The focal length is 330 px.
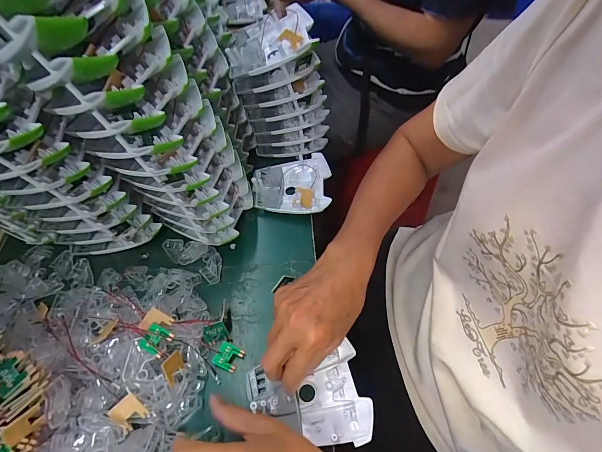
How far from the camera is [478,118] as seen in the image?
30.4 cm

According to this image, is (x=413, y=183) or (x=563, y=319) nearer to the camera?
(x=563, y=319)

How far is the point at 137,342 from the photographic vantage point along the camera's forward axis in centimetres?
31.4

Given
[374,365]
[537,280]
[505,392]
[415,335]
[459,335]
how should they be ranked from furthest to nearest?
[374,365] > [415,335] > [459,335] > [505,392] > [537,280]

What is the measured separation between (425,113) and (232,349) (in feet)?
1.13

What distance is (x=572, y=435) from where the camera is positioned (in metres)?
0.27

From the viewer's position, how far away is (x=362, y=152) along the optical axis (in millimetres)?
845

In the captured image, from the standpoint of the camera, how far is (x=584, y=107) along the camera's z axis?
219 mm

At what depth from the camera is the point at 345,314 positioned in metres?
0.29

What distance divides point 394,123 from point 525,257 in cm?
61.4

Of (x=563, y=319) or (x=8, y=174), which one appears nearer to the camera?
(x=563, y=319)

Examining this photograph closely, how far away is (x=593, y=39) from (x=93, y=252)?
506mm

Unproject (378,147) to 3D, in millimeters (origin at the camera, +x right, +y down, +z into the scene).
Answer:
(202, -204, 847)

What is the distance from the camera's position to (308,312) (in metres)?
0.28

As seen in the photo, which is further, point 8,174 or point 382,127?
point 382,127

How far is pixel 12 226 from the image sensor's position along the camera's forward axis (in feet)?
1.24

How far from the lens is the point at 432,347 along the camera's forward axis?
0.38m

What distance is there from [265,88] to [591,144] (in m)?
0.32

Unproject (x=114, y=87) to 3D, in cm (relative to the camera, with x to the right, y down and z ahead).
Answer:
(-14.4, -10.7, 25.1)

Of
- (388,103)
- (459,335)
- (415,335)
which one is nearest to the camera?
(459,335)

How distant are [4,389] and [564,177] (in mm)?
434

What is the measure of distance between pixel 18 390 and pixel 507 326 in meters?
0.42

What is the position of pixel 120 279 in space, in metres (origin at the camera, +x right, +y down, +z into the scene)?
(-0.216, 0.064, 0.388)
